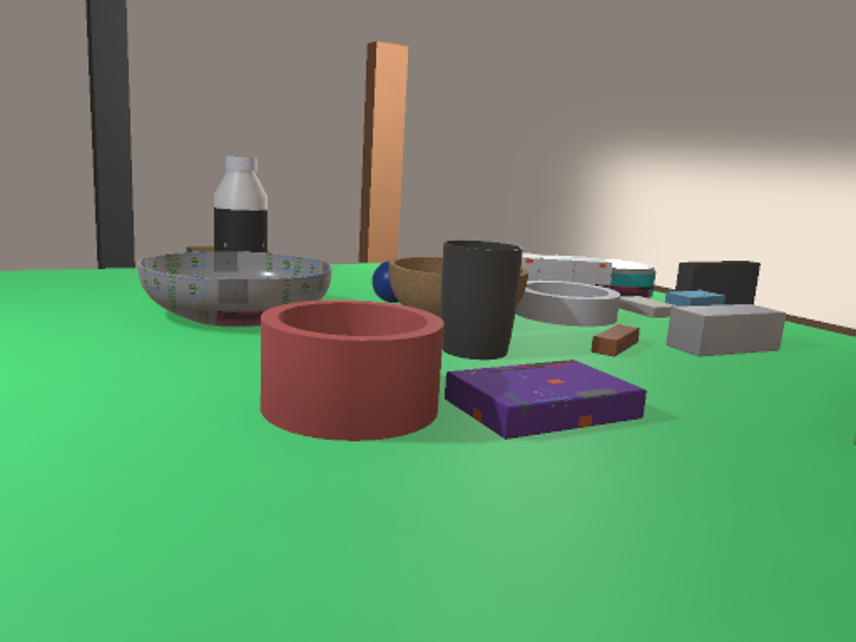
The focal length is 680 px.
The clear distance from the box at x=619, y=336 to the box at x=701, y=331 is 0.02 metres.
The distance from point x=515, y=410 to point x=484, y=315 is 0.14 metres.
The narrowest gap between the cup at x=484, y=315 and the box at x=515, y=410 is 0.06 metres.
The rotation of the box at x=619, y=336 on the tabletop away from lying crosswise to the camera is 57°.
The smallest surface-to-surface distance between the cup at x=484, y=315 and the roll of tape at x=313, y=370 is 0.08 metres.
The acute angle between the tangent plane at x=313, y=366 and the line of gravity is 0°.
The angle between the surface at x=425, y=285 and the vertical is 7°.
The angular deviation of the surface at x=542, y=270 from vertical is 0°.
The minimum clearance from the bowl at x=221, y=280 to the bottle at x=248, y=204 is 0.07 metres.
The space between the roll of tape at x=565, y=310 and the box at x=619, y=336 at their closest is 0.04 metres.
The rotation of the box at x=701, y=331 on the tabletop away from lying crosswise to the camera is 25°.
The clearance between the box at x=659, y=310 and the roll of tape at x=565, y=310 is 0.03 metres.
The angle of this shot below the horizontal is 13°.
